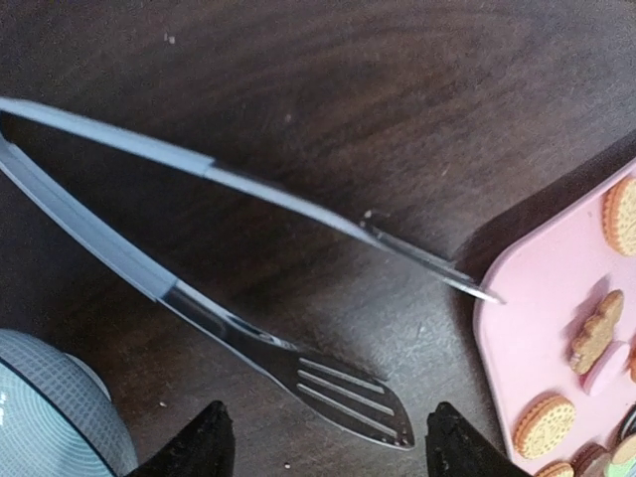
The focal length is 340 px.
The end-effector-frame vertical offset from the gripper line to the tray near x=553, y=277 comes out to 11 mm up.
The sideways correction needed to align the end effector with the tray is 118 mm to the right.
